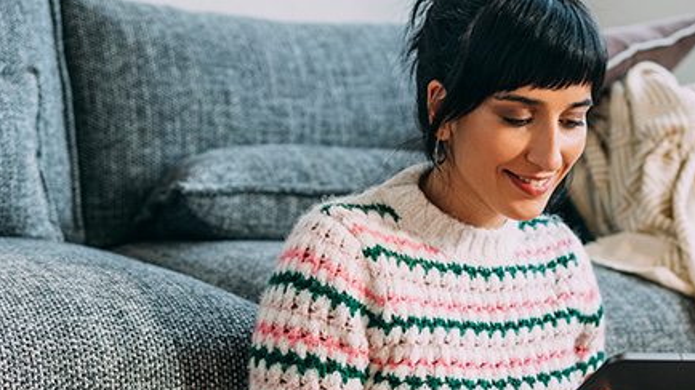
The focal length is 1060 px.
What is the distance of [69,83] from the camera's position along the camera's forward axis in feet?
5.64

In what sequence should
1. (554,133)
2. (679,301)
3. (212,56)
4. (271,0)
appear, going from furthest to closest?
1. (271,0)
2. (212,56)
3. (679,301)
4. (554,133)

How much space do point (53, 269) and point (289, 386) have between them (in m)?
0.41

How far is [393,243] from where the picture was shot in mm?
924

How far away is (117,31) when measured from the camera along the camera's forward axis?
5.72 ft

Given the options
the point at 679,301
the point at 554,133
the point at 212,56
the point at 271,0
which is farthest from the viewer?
the point at 271,0

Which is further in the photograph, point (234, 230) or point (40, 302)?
point (234, 230)

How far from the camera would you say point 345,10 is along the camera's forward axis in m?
2.44

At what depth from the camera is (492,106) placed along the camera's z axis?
0.89 m

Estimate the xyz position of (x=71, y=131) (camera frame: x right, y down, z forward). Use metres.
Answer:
(-0.44, -0.10, 1.71)

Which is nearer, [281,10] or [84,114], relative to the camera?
[84,114]

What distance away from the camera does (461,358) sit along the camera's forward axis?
93 centimetres

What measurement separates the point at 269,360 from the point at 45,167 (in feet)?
2.88

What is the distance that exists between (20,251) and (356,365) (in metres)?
0.61

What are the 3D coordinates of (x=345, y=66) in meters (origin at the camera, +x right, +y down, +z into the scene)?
(0.00, -0.23, 1.94)

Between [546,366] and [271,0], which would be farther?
[271,0]

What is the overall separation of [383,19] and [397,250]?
1635mm

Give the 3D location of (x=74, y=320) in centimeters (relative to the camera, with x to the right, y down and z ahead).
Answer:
(-26, 12, 100)

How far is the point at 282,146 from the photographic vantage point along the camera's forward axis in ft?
5.72

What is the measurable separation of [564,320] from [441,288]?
0.16m

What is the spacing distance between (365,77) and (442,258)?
1035 millimetres

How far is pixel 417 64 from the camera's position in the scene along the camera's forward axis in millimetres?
998

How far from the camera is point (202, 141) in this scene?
1.76 metres
